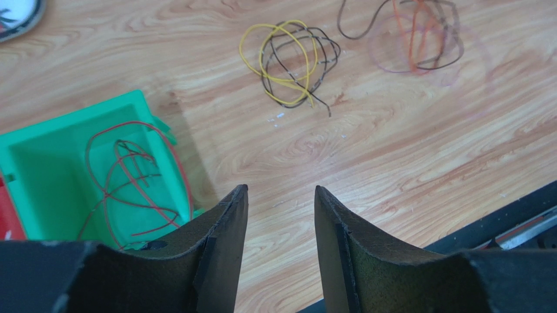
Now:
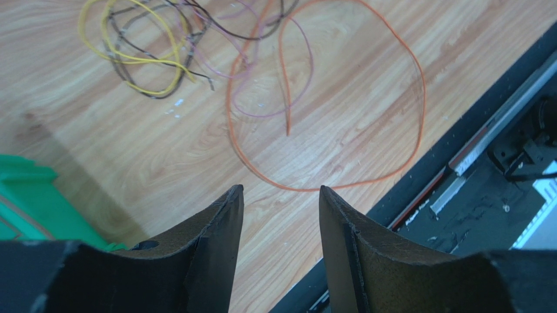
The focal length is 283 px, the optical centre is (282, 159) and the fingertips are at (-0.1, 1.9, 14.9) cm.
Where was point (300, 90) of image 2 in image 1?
[378, 133]
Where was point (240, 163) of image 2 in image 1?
[313, 178]
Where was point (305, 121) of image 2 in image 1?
[375, 160]
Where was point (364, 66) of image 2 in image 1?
[439, 129]
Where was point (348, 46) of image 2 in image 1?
[430, 108]
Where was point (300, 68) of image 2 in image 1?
[383, 116]
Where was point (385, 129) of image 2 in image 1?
[444, 188]
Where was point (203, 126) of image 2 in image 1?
[292, 139]
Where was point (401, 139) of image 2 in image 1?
[455, 201]
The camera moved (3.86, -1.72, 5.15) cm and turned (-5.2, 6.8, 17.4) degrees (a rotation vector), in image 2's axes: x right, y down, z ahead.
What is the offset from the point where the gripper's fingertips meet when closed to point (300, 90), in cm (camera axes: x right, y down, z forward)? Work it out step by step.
Same point in image 1: (378, 133)
Lens distortion: small
Corrected for the turn = (378, 133) rotated by (5.2, -6.8, -17.4) degrees = (328, 86)
Parallax in x = 328 − 300 = 28 px
Pixels from centre = 328 − 282 = 46 px
Depth = (focal length × move right − pixels from centre × move ahead) ÷ parallax = (283 × 3.86 − 46 × 5.15) ÷ 28 = (1092.38 − 236.9) ÷ 28 = 855.48 ÷ 28 = 30.6 cm
Right of the camera = (x − centre x) × depth ÷ focal length = (300 − 282) × 30.6 ÷ 283 = 1.9 cm
Down from the camera = (y − centre y) × depth ÷ focal length = (90 − 159) × 30.6 ÷ 283 = -7.5 cm
Offset = (right, down, depth) − fingertips = (1.9, -7.5, 30.6) − (-0.1, 1.9, 14.9) = (2.0, -9.4, 15.7) cm
Between the fingers? no
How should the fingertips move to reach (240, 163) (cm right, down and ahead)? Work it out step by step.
Same point in image 1: (313, 178)
Lens distortion: small
Corrected for the turn = (313, 178) rotated by (5.2, -6.8, -17.4) degrees = (280, 148)
Parallax in x = 280 − 240 = 40 px
Pixels from centre = 280 − 282 = -2 px
Depth = (focal length × move right − pixels from centre × move ahead) ÷ parallax = (283 × 3.86 − (-2) × 5.15) ÷ 40 = (1092.38 − (-10.3)) ÷ 40 = 1102.68 ÷ 40 = 27.6 cm
Right of the camera = (x − centre x) × depth ÷ focal length = (240 − 282) × 27.6 ÷ 283 = -4.1 cm
Down from the camera = (y − centre y) × depth ÷ focal length = (163 − 159) × 27.6 ÷ 283 = 0.4 cm
Offset = (right, down, depth) − fingertips = (-4.1, 0.4, 27.6) − (-0.1, 1.9, 14.9) = (-4.0, -1.5, 12.7) cm
Between the fingers? no
